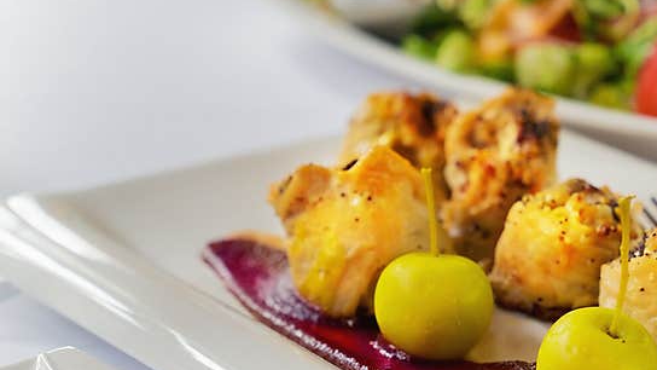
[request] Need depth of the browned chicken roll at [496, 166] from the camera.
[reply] 59.1cm
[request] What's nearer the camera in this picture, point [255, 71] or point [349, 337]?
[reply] Point [349, 337]
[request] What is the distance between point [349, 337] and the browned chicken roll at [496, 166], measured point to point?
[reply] 7.0cm
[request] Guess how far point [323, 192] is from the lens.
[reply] 57.2cm
